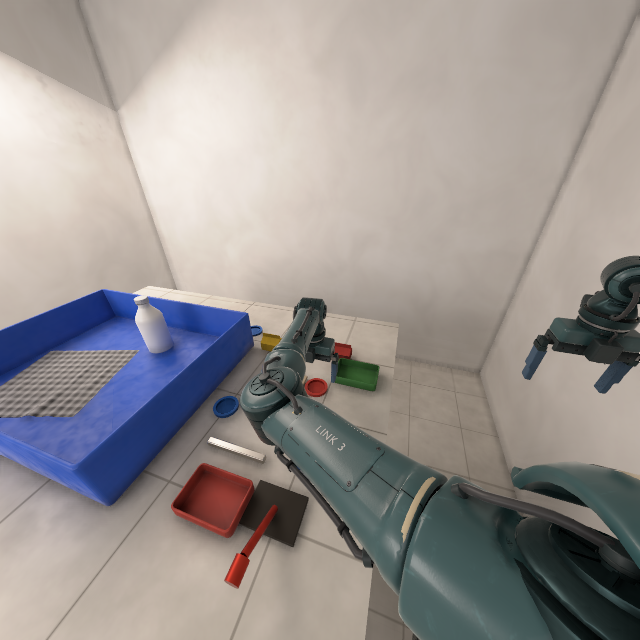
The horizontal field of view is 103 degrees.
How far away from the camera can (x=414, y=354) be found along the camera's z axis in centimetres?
200.3

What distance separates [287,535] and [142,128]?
2466 mm

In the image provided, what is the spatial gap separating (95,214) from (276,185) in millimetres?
1269

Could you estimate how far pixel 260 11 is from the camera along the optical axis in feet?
4.139

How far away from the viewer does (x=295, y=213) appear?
67.91 inches

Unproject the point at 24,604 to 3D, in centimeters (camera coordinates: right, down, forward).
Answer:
(-45.5, 43.8, 38.6)

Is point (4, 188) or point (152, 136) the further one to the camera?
point (152, 136)

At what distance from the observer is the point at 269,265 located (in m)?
2.001

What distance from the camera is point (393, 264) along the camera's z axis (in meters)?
1.694

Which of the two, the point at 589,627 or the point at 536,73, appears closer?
the point at 589,627

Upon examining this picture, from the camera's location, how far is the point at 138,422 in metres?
0.521

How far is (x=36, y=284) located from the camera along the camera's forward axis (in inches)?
59.03

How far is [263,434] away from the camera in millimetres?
327

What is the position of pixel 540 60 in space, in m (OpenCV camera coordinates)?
(0.938, -1.103, 1.067)

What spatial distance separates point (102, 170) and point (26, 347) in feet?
4.966

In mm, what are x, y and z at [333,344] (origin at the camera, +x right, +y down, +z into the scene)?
(35, 64, 659)

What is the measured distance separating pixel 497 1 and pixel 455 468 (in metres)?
2.103

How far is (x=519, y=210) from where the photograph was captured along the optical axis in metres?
1.343

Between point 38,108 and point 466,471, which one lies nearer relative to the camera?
point 466,471

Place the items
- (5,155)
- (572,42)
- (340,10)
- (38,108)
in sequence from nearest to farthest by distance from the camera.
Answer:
1. (572,42)
2. (340,10)
3. (5,155)
4. (38,108)

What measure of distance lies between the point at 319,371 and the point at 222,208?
163.1 cm

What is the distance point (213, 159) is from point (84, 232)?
99.4 cm

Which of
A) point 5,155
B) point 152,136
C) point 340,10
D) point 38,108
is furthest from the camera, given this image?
point 152,136
